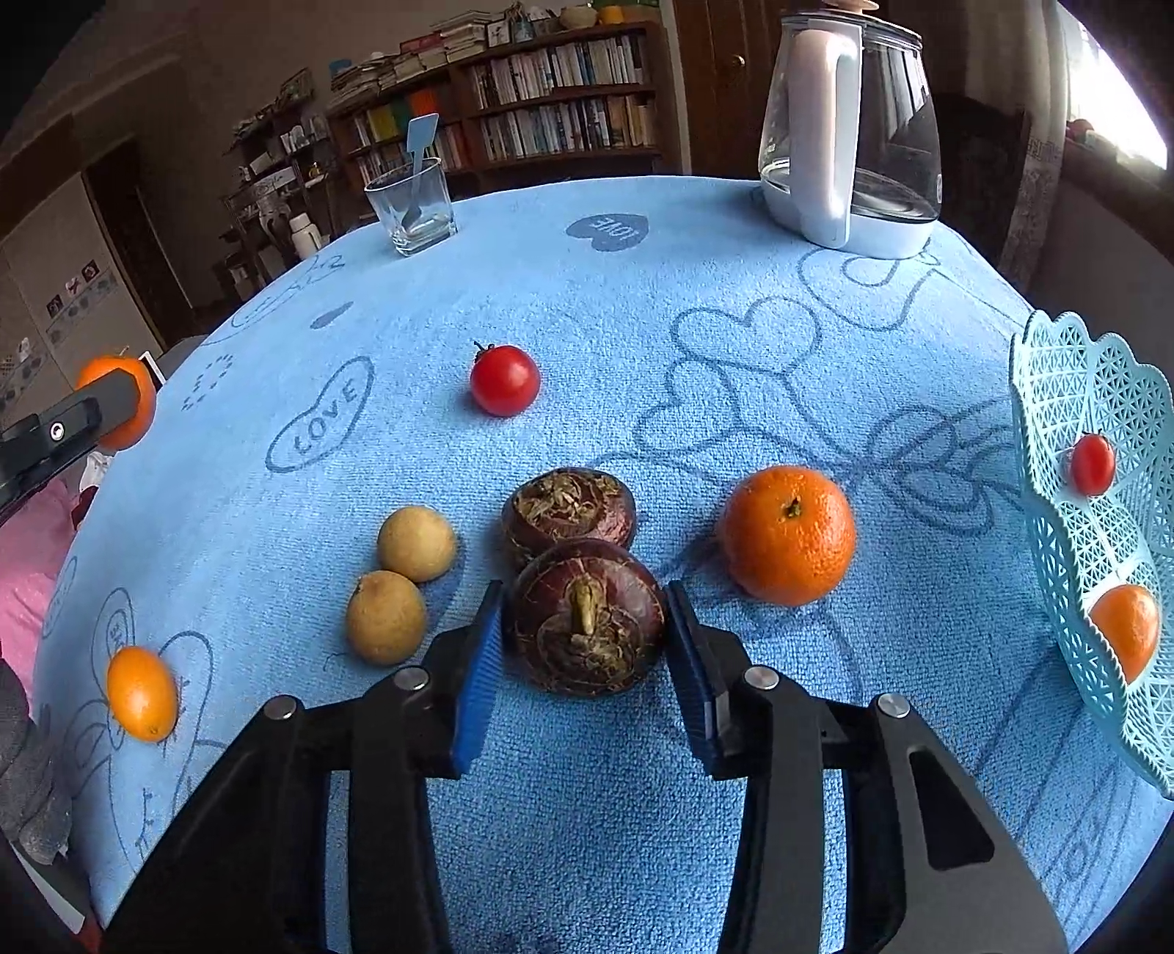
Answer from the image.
Query: If this scene were split into depth-ordered layers for compositing, would the layer for the dark fruit seen at column 585, row 630 sit below the layer for the cherry tomato seen at column 503, row 379?
Result: no
Query: Suppose one were moved onto the camera's line of sight to the other, both keeping their distances. Which of the dark fruit seen at column 585, row 630 or the cherry tomato seen at column 503, row 379 would do the blocking?
Result: the dark fruit
